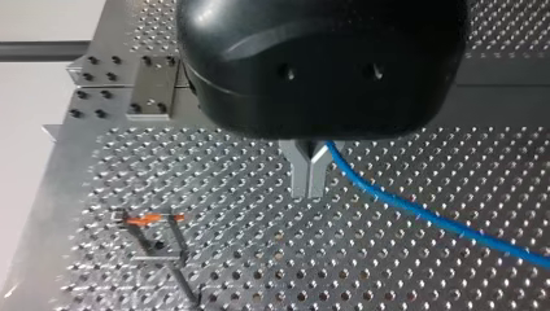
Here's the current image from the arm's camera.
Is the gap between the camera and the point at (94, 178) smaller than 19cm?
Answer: No.
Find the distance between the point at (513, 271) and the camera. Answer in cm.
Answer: 37.3cm.
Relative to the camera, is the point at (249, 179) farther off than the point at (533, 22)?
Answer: No.
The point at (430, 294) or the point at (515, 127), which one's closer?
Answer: The point at (430, 294).
